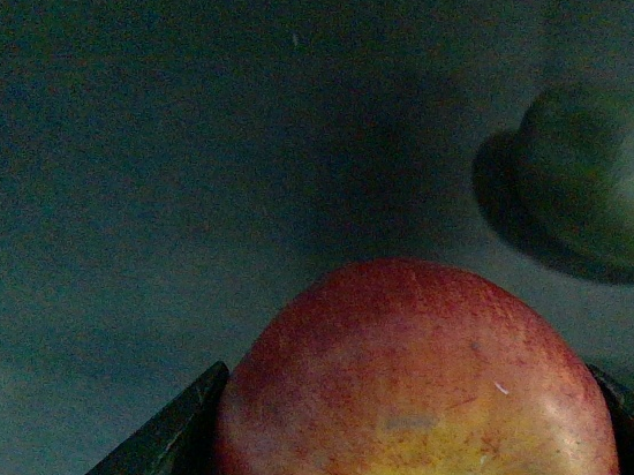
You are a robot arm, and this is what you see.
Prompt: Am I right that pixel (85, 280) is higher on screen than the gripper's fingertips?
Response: yes

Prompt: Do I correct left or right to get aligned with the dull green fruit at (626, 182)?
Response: right

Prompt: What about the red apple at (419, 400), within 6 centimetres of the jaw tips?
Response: yes

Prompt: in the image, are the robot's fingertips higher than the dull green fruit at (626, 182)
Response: no

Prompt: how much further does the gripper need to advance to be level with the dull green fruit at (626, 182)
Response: 84 millimetres

